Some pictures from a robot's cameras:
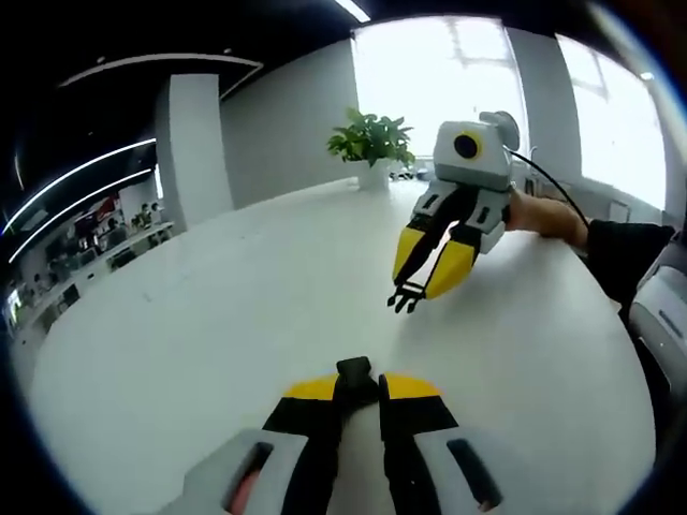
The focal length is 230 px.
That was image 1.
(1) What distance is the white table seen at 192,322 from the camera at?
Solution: 19.3 cm
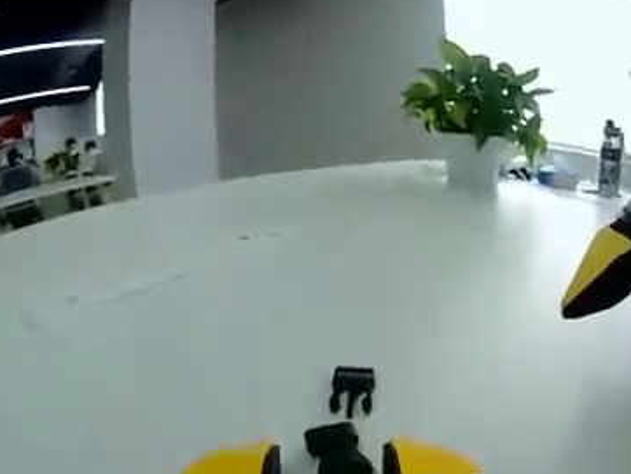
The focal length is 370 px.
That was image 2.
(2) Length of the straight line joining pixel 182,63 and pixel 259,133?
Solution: 98.5 cm
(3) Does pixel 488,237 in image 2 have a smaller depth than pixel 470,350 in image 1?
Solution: no
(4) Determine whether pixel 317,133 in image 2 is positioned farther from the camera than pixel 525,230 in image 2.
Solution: yes
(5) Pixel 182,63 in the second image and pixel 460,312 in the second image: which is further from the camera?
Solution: pixel 182,63 in the second image
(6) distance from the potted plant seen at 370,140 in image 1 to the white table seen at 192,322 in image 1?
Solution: 88.4 cm
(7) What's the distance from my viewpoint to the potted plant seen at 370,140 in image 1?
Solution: 81.3 cm
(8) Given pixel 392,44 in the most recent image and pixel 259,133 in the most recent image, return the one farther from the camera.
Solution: pixel 259,133 in the most recent image
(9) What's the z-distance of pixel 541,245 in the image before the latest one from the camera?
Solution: 27.5 cm
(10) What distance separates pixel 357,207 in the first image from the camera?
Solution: 58.1 cm
